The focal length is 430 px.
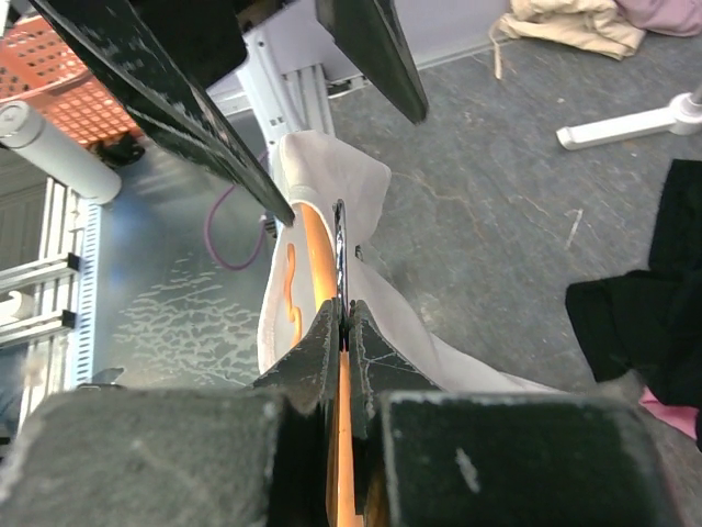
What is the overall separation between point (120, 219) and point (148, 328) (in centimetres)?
23.3

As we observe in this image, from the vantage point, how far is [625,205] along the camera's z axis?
0.614m

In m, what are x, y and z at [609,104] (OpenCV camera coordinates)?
(0.414, -0.256, 0.678)

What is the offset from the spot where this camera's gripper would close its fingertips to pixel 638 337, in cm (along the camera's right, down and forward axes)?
(35.4, 7.2, 36.8)

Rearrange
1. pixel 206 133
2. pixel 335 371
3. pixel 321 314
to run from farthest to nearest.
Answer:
pixel 206 133 → pixel 321 314 → pixel 335 371

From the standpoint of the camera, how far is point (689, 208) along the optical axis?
0.577 m

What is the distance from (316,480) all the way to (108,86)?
0.159 meters

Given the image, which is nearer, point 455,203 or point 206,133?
point 206,133

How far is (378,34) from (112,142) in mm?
812

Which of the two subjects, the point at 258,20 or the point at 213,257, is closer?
the point at 258,20

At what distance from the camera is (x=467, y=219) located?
25.83 inches

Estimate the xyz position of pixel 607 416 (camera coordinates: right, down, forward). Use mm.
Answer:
(20, 12, 33)

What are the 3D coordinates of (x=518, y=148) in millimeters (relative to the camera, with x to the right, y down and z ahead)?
(268, -185, 682)

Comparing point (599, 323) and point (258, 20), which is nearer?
point (258, 20)

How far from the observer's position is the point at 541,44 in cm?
74.6

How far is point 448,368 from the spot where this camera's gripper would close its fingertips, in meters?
0.461

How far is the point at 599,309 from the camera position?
22.02 inches

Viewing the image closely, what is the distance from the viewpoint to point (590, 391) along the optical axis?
54.0 cm

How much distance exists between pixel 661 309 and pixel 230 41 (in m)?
0.569

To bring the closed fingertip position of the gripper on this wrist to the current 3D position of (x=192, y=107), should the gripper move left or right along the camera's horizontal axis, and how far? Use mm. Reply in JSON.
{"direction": "left", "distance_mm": 51}

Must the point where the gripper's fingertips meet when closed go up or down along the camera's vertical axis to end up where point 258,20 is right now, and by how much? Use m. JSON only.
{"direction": "up", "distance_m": 0.130}

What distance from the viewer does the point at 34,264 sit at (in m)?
0.753

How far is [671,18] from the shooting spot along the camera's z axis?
68.1 centimetres

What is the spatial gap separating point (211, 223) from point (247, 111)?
0.241 meters

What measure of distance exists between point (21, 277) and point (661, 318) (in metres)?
0.990

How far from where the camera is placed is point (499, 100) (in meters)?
0.721

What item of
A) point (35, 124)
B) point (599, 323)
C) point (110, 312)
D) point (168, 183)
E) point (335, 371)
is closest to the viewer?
point (335, 371)
